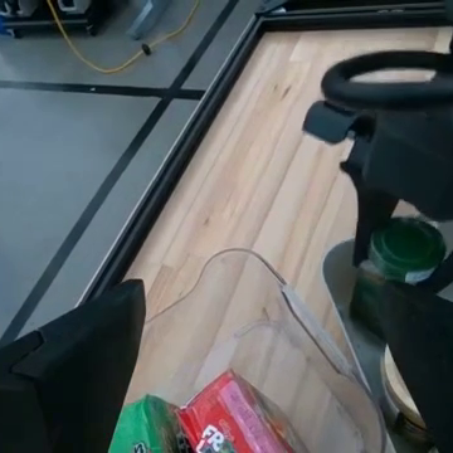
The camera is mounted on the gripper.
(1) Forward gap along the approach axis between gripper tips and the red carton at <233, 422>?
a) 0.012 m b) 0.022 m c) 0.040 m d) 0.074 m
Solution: d
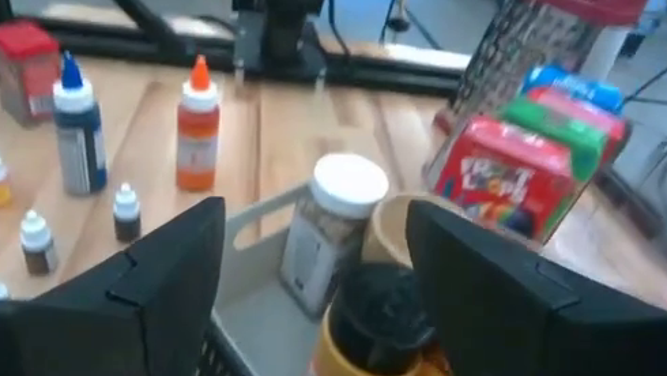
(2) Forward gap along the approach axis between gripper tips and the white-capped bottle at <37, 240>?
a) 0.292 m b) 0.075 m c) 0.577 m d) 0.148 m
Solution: d
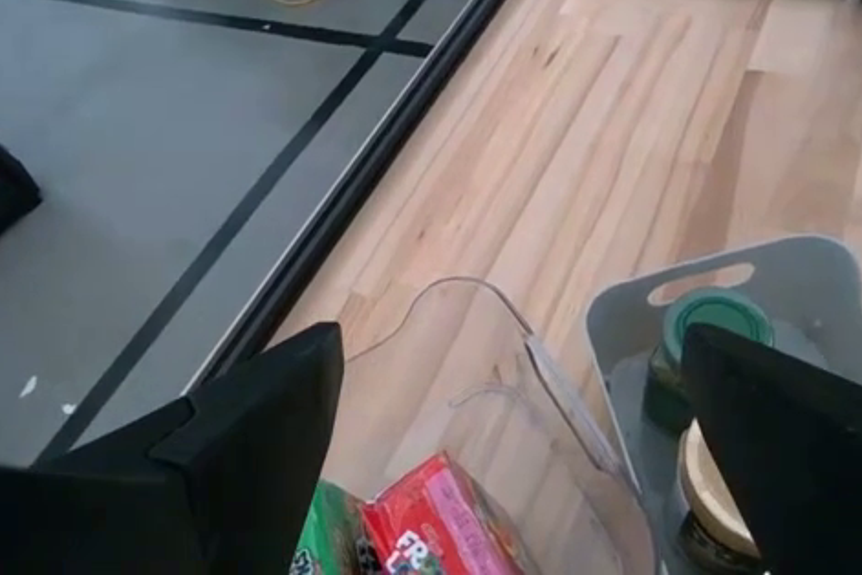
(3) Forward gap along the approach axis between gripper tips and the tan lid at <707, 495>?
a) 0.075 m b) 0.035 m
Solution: a
